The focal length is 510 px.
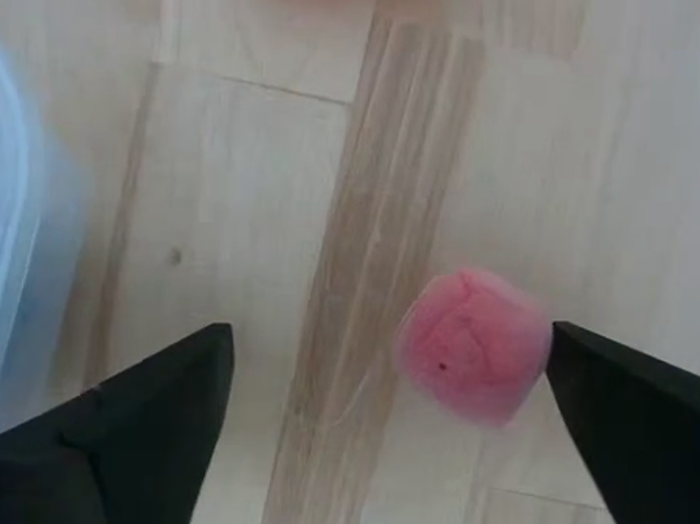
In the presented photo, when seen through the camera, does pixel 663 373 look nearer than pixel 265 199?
Yes

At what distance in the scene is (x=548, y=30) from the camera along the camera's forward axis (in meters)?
0.115

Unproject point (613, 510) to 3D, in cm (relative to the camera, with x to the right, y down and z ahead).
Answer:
(4.5, 4.2, 8.6)

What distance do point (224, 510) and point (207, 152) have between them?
8.3 cm

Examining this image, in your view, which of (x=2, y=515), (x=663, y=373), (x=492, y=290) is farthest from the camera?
(x=492, y=290)

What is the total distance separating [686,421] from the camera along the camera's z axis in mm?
69

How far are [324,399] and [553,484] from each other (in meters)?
0.057

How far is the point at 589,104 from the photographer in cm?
11.6

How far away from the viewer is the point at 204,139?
0.378 ft

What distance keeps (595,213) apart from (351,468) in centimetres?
8.2

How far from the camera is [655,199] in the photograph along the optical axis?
117 millimetres

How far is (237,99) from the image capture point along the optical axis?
115 millimetres

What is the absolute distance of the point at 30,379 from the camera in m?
0.116

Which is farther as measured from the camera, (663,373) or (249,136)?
(249,136)

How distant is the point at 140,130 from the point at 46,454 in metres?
0.079

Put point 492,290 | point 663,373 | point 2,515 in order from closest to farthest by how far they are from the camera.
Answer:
point 2,515 < point 663,373 < point 492,290

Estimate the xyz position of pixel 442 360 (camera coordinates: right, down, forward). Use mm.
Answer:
(18, 19, 97)

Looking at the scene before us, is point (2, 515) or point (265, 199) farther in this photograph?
point (265, 199)

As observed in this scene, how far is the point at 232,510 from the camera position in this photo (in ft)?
0.388

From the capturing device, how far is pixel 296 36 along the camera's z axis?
0.115 metres

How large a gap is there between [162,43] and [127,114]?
18 mm

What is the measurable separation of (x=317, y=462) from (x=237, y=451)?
0.062ft

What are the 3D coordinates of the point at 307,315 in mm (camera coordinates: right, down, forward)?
(-10, 12, 117)
